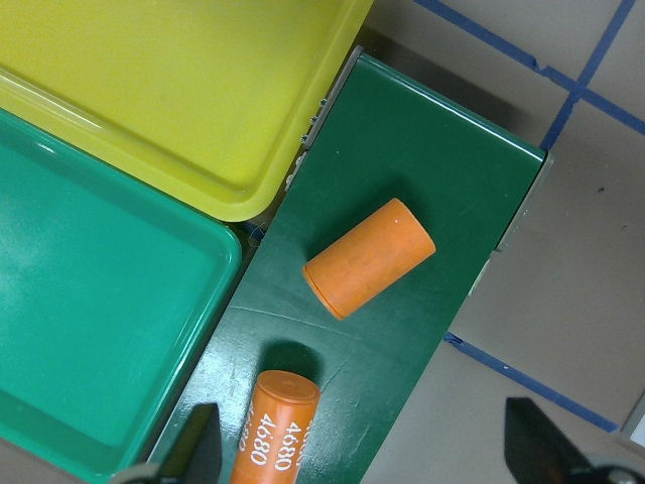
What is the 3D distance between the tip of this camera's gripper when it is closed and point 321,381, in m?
0.190

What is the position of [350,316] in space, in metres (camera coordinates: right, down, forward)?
(0.019, 0.054, 0.340)

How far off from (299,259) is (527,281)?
0.682 ft

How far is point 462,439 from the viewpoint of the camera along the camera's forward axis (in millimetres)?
420

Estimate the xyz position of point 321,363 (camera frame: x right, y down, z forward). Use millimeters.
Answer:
(-2, 89, 343)

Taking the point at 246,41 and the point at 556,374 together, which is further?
the point at 556,374

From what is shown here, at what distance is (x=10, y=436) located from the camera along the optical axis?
0.396 meters

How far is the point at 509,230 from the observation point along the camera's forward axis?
332 millimetres

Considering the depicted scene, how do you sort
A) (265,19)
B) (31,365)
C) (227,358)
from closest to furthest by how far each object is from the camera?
(227,358) < (265,19) < (31,365)

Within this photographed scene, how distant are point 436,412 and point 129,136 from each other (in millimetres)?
358

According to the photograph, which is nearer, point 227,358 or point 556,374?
point 227,358

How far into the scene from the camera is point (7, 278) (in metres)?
0.407

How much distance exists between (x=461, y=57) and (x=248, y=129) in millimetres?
188

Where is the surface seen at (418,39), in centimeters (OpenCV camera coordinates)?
(7.8, -16.8, 39.0)

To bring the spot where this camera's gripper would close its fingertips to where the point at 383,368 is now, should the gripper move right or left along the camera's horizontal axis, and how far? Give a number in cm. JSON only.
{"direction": "right", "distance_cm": 3.1}

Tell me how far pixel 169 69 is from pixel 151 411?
28.8 centimetres

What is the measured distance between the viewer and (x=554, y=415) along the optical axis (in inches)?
16.49

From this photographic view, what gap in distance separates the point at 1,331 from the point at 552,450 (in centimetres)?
45.2

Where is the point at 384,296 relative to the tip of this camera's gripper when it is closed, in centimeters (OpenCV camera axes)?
(3.1, -1.8, 17.9)

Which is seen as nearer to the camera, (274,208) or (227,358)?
(227,358)

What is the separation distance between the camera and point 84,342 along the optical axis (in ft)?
1.351

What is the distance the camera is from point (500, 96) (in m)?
0.394

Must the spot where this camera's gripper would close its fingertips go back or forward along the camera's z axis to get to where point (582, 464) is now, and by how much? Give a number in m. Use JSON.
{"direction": "back", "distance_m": 0.051}

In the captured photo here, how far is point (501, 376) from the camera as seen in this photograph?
1.362ft

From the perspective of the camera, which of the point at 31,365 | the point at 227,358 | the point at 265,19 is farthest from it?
the point at 31,365

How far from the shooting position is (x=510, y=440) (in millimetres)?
141

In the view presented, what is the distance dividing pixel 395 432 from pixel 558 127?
0.300 meters
